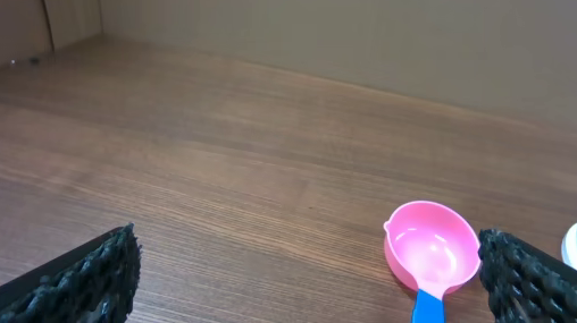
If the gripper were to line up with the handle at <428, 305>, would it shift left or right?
Right, that's it.

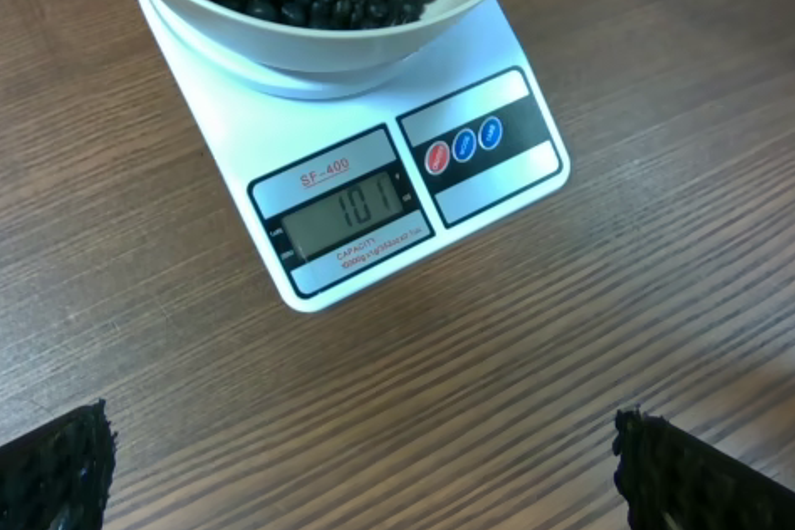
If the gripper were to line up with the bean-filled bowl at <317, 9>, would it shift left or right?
Left, that's it.

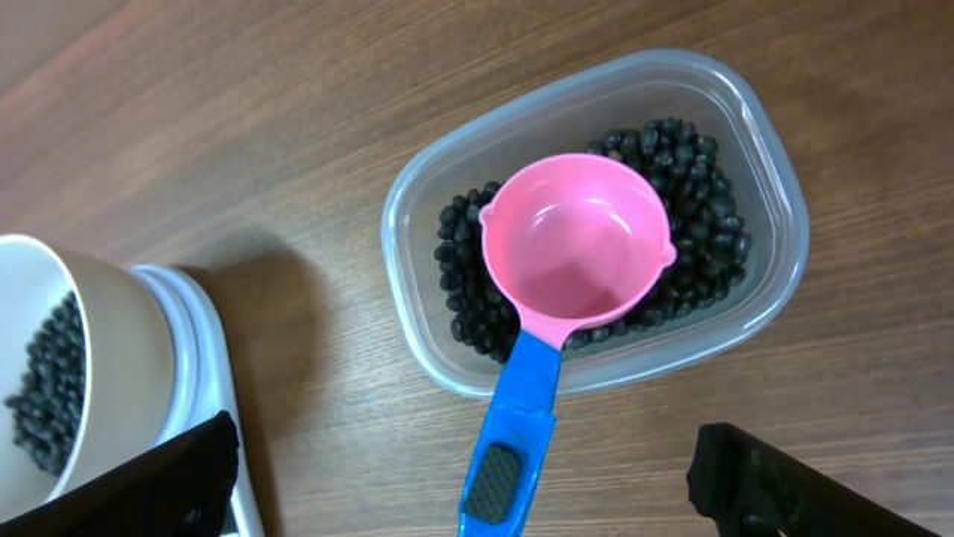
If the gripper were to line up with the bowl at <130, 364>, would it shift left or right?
Left, that's it.

